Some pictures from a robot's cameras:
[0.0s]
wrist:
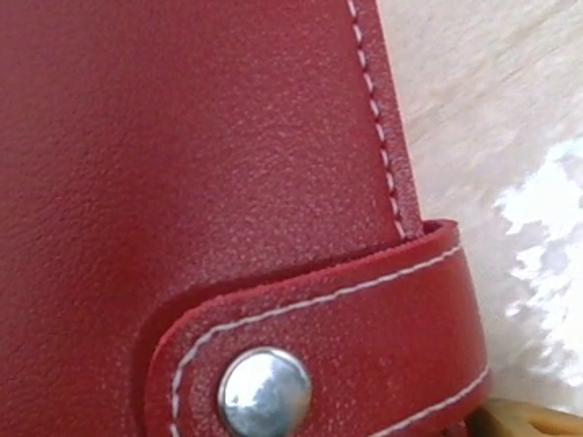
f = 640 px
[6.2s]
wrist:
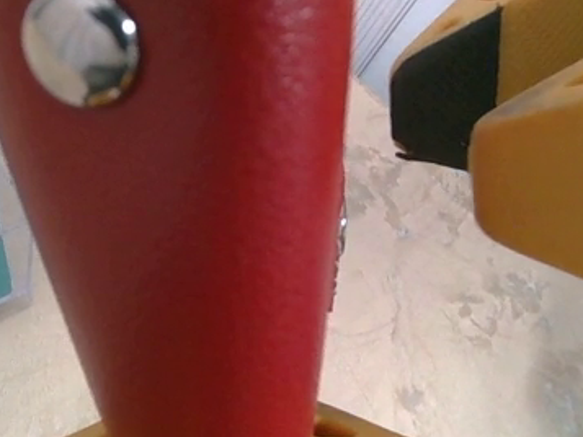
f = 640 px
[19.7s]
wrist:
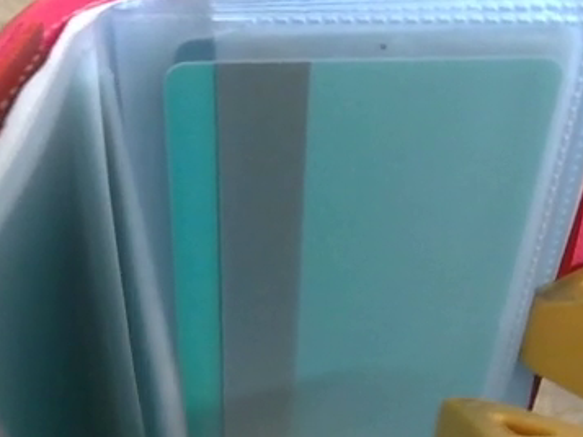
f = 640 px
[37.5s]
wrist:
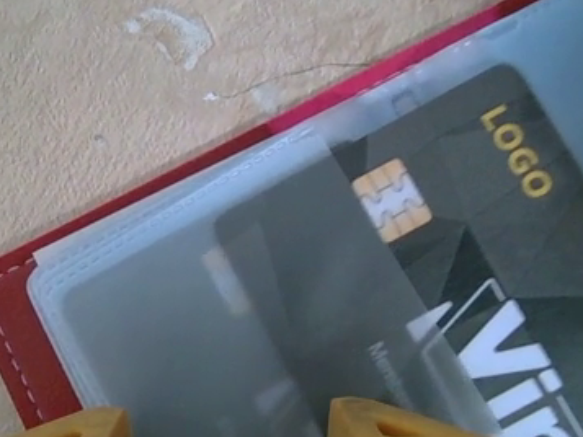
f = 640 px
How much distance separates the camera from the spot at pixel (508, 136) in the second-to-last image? 100 millimetres.
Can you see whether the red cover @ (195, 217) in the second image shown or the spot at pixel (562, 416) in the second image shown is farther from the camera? The spot at pixel (562, 416) in the second image shown.
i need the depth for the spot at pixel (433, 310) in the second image 482 millimetres.
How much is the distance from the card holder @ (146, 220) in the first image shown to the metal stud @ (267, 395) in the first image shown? 21 millimetres.
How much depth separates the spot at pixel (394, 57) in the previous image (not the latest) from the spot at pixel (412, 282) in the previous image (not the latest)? 20 millimetres.
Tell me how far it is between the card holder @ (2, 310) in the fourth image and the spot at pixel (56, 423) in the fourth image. 28 millimetres.
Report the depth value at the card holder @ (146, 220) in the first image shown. 64 millimetres.
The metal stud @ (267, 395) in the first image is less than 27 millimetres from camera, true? No.
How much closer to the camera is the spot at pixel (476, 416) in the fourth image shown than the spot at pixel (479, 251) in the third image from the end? 476 millimetres.
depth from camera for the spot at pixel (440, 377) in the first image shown 71 millimetres.
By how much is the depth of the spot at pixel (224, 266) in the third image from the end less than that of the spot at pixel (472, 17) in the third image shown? 53 millimetres.
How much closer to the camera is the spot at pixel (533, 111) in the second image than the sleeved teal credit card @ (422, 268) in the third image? 40 millimetres.
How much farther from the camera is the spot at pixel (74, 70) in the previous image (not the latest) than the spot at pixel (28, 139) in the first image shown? 21 millimetres.
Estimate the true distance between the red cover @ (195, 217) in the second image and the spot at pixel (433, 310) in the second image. 464 millimetres.
